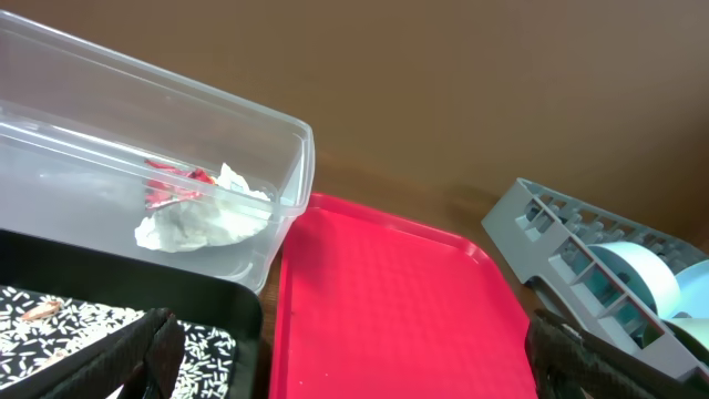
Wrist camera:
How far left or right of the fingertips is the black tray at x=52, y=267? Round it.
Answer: 20 cm left.
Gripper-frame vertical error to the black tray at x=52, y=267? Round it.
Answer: 7 cm down.
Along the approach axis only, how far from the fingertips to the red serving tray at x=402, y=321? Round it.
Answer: 19 cm.
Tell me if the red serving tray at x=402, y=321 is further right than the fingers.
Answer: Yes.
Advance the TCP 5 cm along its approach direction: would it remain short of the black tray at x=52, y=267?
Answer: Yes.
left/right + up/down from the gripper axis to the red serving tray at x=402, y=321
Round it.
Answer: 5 cm right, 19 cm down.
